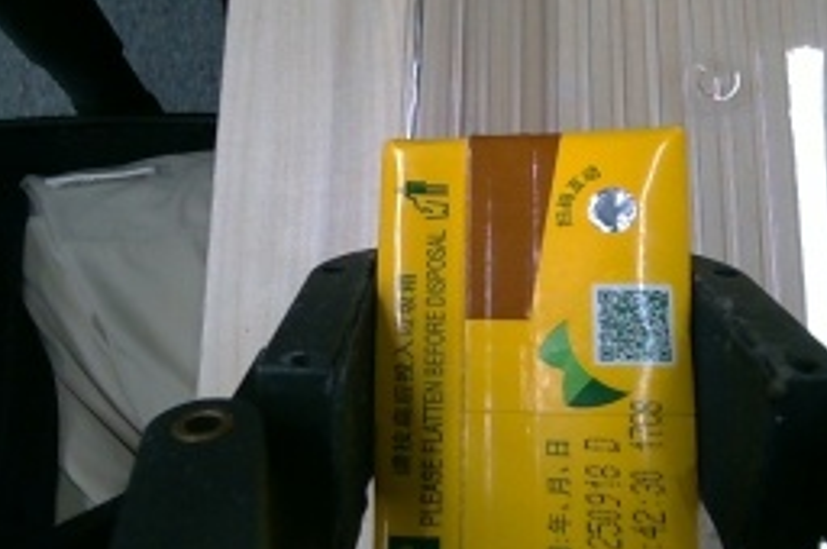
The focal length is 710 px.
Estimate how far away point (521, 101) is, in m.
0.217
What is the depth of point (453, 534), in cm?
7.0
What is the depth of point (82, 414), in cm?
29.7
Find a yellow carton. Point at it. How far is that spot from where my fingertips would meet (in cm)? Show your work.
Where the fingertips would meet: pixel (507, 292), depth ≈ 11.2 cm
Yellow carton: pixel (534, 398), depth ≈ 7.1 cm
Forward = object depth - fingertip depth = 7.1 - 11.2 = -4.1 cm
Right of the fingertips ≈ 0.0 cm
Down from the fingertips ≈ 0.8 cm
Distance = √(forward² + right² + down²) = √((-4.1)² + 0.0² + 0.8²) = 4.2 cm
